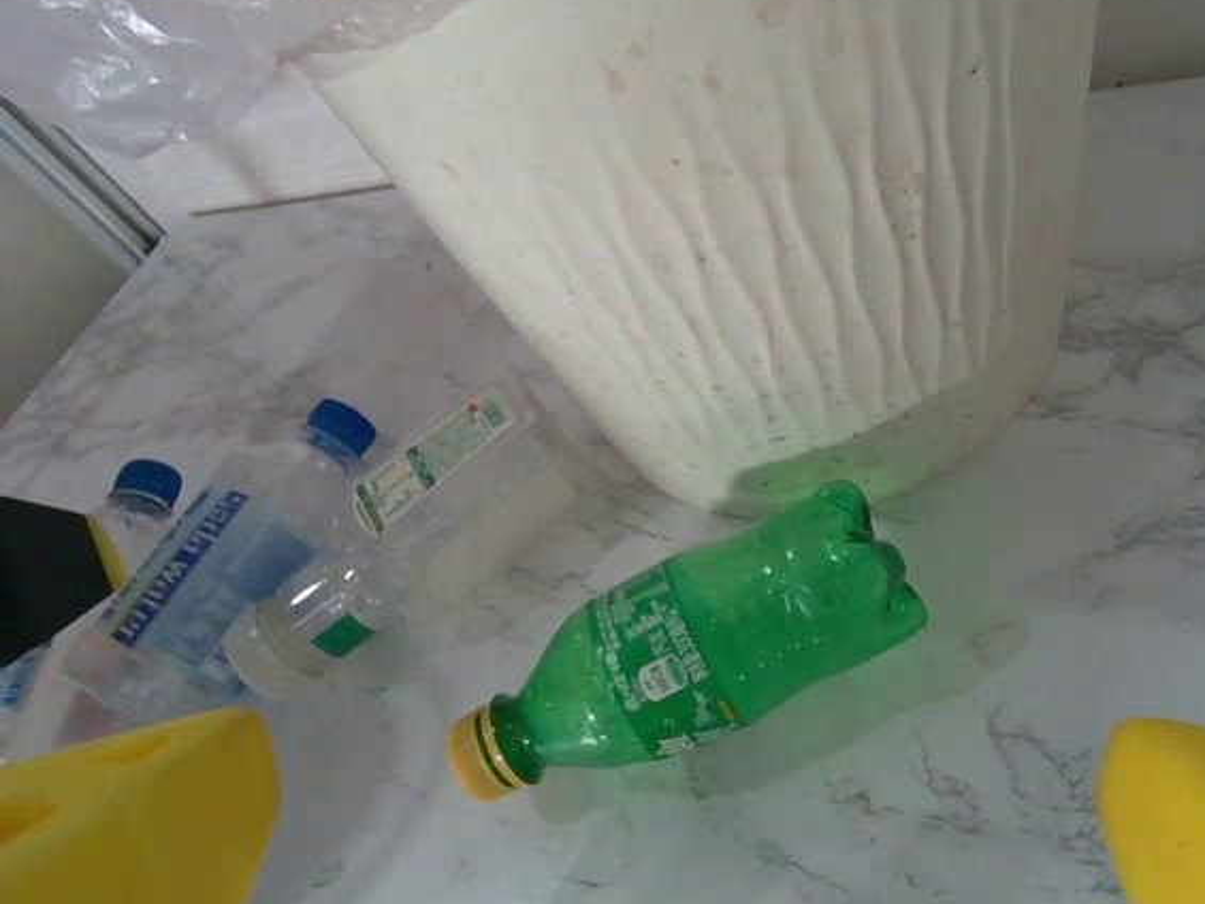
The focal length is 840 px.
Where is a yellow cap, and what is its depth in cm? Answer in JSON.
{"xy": [480, 764], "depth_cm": 27.2}
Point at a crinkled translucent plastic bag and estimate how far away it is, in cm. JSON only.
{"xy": [143, 24], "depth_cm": 14.7}
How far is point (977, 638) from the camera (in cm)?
28.2
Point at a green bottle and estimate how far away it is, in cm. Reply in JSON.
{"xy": [670, 662], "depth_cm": 25.1}
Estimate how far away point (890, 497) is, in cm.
31.8
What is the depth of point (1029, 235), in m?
0.254
